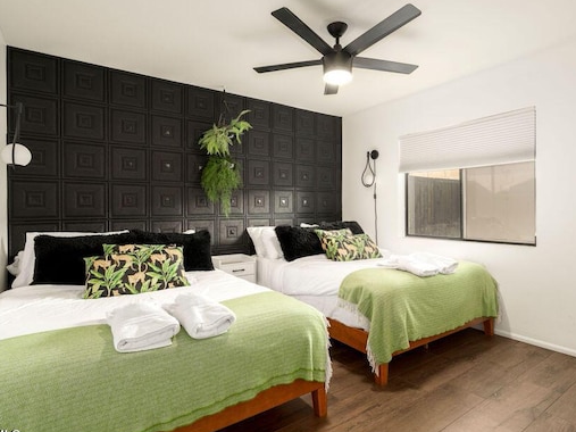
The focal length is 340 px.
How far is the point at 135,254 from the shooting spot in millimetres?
2423

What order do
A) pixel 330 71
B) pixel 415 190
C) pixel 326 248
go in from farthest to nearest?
pixel 415 190 > pixel 326 248 > pixel 330 71

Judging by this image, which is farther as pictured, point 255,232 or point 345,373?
point 255,232

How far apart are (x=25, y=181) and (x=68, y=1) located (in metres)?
1.47

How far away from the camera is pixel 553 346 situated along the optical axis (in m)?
2.78

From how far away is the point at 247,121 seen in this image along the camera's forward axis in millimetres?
4003

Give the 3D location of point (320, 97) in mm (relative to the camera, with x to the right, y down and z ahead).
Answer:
(393, -1395, 3985)

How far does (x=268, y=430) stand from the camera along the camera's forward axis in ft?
6.09

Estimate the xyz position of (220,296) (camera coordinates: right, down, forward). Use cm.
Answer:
(-42, 51, 217)

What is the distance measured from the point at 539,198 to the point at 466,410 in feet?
6.30

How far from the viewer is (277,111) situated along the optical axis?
4231 mm

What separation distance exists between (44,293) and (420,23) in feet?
10.4

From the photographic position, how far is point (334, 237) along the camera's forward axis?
350cm

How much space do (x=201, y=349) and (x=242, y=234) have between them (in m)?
2.47

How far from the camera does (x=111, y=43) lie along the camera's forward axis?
2755mm

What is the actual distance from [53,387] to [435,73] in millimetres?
3624

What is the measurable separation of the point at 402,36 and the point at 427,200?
2140 mm

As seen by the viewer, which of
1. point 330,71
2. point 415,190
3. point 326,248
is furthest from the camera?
point 415,190

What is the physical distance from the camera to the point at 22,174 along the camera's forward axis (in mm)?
2867

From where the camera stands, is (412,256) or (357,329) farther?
(412,256)

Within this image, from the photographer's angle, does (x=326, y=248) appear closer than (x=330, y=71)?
No

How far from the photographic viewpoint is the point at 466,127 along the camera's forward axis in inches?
135

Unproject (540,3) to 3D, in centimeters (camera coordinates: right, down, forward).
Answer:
(164, -137, 215)
